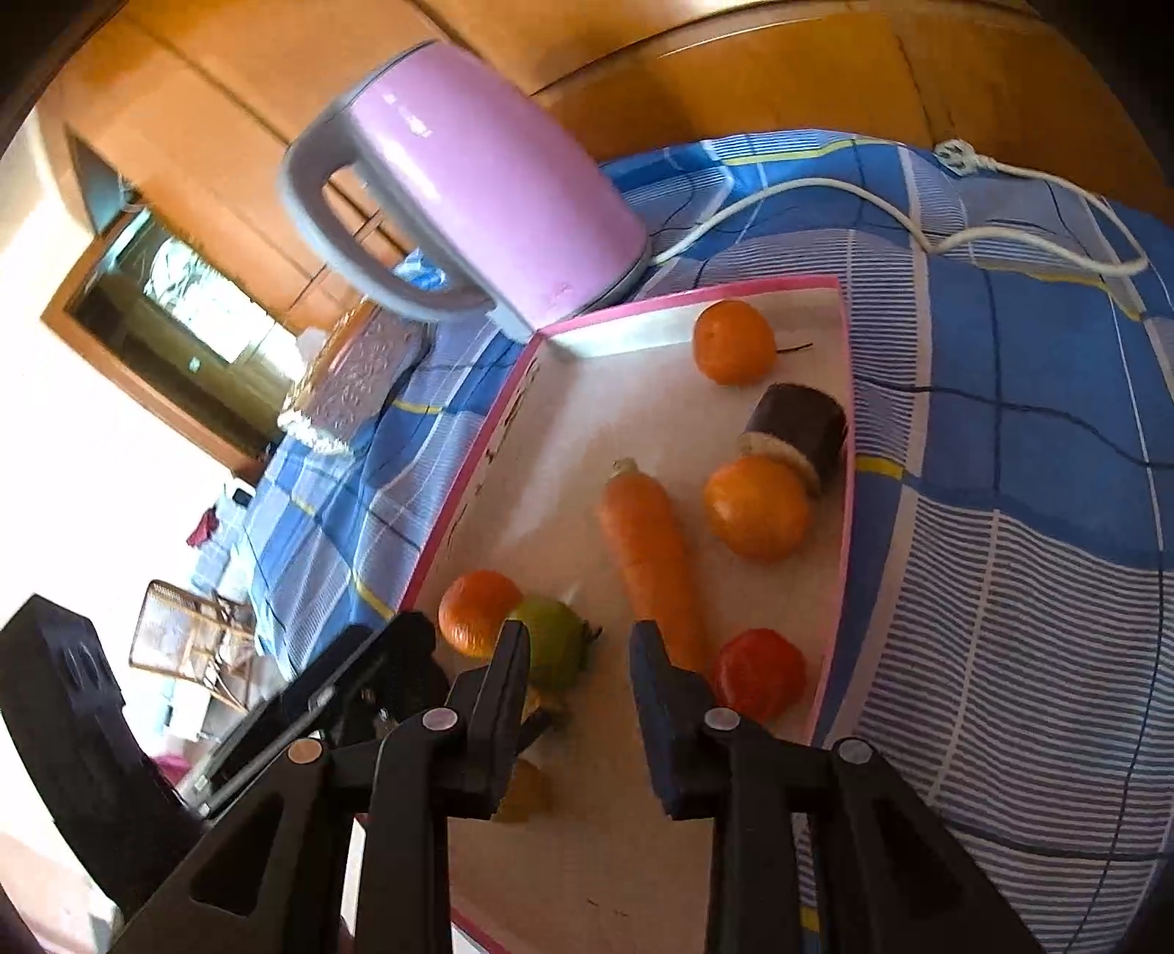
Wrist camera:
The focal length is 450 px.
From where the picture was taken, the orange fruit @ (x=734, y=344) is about 17.8 cm away.
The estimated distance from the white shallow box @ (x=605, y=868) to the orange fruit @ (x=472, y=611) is 11.4 cm.
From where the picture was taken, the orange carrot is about 16.1 cm away.
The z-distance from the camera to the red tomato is 11.6 cm.
